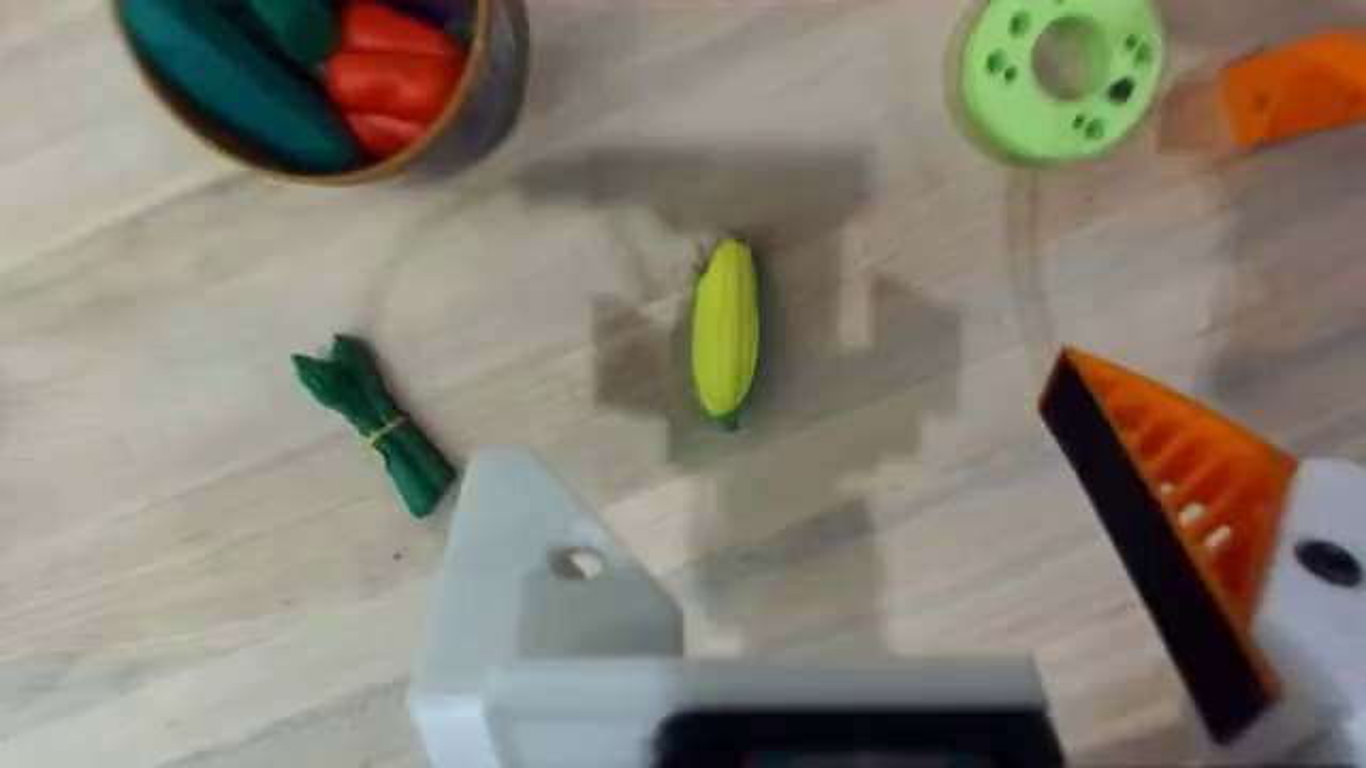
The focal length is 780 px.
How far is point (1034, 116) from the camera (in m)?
0.383
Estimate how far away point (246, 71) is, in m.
0.310
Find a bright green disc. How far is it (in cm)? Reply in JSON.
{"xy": [1061, 69], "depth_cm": 40.4}
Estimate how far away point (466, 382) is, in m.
0.409
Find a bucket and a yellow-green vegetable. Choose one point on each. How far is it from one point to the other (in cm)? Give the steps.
Bucket: pixel (321, 86), depth: about 34.1 cm
Yellow-green vegetable: pixel (726, 327), depth: about 37.3 cm
Difference in the image plane: about 20.7 cm
Depth difference = 37.3 - 34.1 = 3.2 cm
Straight-line distance = sqrt(difference in the image plane^2 + depth difference^2) = sqrt(20.7^2 + 3.2^2) = 20.9 cm
